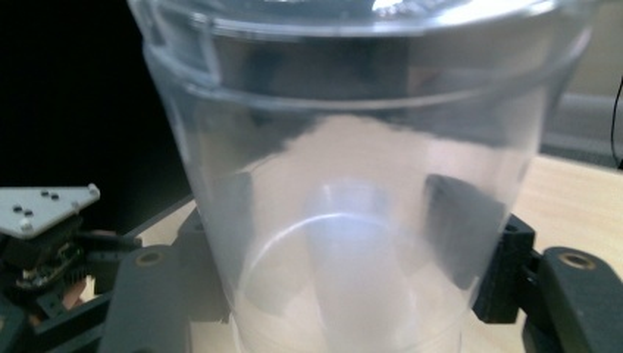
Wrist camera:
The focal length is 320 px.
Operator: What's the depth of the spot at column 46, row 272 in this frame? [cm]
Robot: 23.4 cm
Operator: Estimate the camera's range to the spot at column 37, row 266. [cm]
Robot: 23.0 cm
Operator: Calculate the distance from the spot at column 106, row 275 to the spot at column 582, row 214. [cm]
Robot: 48.5 cm
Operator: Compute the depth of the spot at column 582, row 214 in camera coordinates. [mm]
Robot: 353 mm
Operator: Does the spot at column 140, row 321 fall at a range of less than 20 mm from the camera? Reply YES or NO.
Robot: NO
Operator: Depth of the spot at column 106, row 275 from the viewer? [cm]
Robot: 26.8 cm
